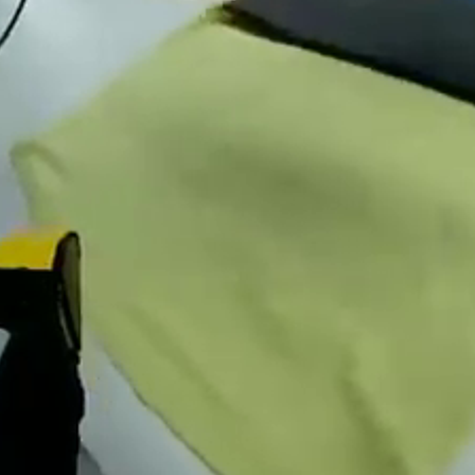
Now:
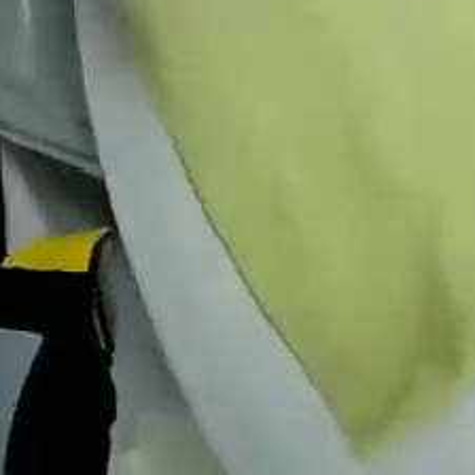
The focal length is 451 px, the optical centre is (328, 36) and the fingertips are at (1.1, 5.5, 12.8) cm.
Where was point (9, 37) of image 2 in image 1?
out of view
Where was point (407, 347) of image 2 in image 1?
[356, 473]
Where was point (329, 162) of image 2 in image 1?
[236, 334]
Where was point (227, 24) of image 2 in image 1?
[119, 225]
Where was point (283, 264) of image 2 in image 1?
[218, 425]
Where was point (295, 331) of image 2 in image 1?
out of view
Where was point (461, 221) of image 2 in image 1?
[372, 358]
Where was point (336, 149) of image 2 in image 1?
[239, 322]
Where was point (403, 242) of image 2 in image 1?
[322, 389]
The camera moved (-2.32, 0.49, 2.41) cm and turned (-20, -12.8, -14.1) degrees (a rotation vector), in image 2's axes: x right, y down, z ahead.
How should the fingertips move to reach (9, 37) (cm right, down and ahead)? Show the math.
Match in image 1: out of view, so can't triangulate
Depth by eye ≈ 22.3 cm
Right of the camera ≈ -19.3 cm
Down from the camera ≈ 0.0 cm
Offset = (right, down, depth) - fingertips = (-19.3, 0.0, 22.3) - (1.1, 5.5, 12.8) = (-20.4, -5.5, 9.5) cm
Would the fingertips close on that exact spot? no
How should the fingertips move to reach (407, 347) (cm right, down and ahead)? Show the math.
Match in image 1: (356, 473)
Lens distortion: too large to triangulate
Depth by eye ≈ 13.0 cm
Right of the camera ≈ 2.8 cm
Down from the camera ≈ 10.9 cm
Offset = (right, down, depth) - fingertips = (2.8, 10.9, 13.0) - (1.1, 5.5, 12.8) = (1.7, 5.4, 0.2) cm
Would the fingertips close on that exact spot? no
